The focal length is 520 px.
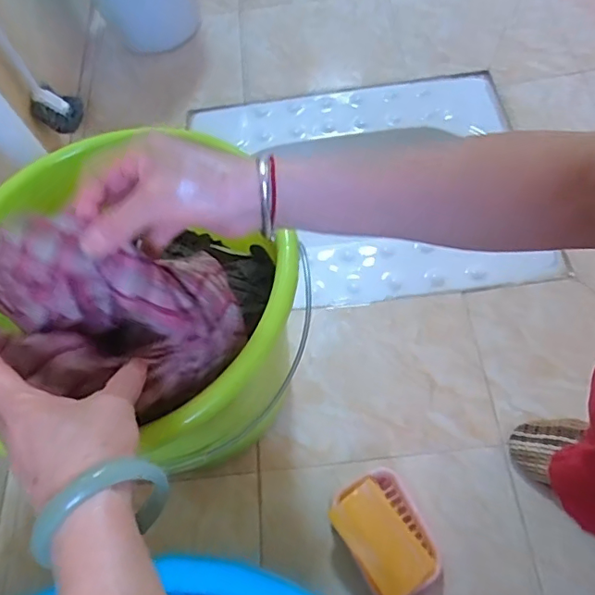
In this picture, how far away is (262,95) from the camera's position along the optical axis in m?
0.942

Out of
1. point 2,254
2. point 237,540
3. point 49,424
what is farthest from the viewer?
point 237,540

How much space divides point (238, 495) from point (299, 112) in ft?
2.091

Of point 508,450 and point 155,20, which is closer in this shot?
point 508,450

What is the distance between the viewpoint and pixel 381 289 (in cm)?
74.2

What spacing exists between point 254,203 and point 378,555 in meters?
0.411

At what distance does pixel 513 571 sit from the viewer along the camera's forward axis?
0.575 m

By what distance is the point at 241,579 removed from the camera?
44.6 centimetres

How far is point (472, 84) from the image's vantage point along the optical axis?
2.975 ft

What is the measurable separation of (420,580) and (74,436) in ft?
1.366

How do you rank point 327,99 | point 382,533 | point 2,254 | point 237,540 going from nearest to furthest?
point 2,254, point 382,533, point 237,540, point 327,99

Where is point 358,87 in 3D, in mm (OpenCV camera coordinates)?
(112, -386, 916)

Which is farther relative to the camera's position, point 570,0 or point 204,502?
point 570,0

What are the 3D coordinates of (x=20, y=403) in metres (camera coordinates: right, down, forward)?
(-0.155, 0.059, 0.298)

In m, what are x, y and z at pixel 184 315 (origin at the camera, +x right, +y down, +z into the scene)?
(-0.082, 0.012, 0.378)

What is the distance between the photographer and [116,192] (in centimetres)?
34.6

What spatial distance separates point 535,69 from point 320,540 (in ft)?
2.766

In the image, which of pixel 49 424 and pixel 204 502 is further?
pixel 204 502

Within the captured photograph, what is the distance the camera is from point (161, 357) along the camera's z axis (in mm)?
369

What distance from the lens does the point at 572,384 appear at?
0.659m

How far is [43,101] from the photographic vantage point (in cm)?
80.3

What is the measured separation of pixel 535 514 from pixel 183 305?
1.567 feet

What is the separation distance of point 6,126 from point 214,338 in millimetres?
435
